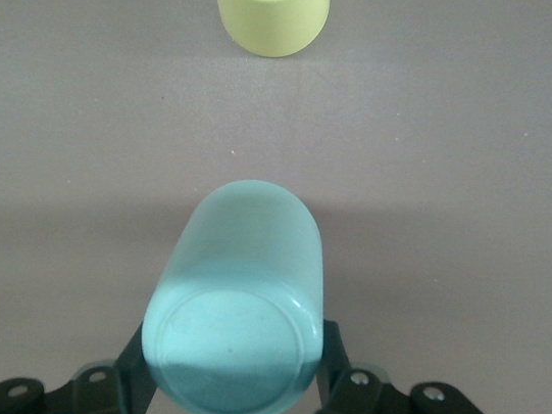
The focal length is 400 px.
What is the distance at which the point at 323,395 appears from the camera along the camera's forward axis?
13.0 cm

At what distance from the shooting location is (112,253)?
29.1cm

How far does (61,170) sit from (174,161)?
84mm

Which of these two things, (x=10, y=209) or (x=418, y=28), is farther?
(x=10, y=209)

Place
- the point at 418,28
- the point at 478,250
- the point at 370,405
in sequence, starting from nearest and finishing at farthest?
the point at 370,405, the point at 418,28, the point at 478,250

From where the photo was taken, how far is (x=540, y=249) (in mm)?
284

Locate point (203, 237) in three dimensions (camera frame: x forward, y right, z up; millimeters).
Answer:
(139, -26, -11)

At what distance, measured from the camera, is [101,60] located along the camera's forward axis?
27.1cm

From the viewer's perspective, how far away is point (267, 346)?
119mm

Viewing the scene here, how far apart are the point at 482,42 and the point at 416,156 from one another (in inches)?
3.43

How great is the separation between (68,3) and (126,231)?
0.538 feet

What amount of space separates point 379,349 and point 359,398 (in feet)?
0.674

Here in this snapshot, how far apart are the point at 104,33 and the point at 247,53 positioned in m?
0.101

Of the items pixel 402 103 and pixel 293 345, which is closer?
pixel 293 345

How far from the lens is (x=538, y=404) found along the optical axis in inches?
11.85

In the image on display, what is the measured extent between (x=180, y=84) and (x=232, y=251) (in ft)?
0.610

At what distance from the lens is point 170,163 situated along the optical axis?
280 mm

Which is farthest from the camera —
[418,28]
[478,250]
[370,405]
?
[478,250]

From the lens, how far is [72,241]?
29.0cm

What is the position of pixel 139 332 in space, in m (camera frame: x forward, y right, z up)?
(0.141, -0.049, -0.045)

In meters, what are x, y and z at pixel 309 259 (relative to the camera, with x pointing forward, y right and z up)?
(0.150, 0.013, -0.020)

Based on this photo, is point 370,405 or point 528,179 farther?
point 528,179

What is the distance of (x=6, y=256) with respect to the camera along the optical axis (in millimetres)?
293
